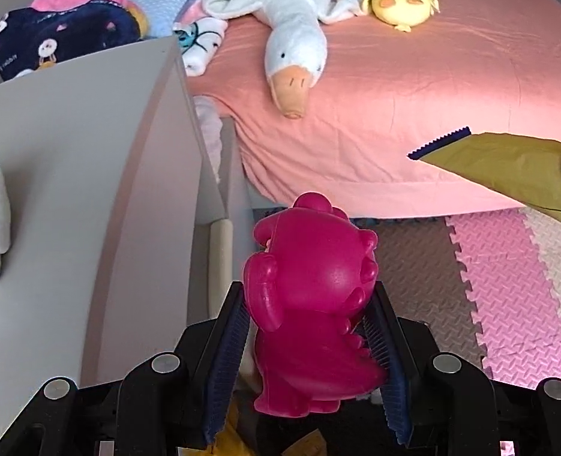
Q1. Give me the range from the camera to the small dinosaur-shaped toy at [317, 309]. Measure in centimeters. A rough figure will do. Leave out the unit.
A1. 10

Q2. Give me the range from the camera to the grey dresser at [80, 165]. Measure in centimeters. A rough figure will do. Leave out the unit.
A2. 24

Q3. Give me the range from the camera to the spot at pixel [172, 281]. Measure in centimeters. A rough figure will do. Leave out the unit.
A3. 32

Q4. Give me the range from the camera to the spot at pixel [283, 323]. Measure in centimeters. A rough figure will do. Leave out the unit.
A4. 9

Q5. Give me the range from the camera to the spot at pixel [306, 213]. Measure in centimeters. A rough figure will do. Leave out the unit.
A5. 11

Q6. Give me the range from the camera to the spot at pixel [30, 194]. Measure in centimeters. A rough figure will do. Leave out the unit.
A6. 23

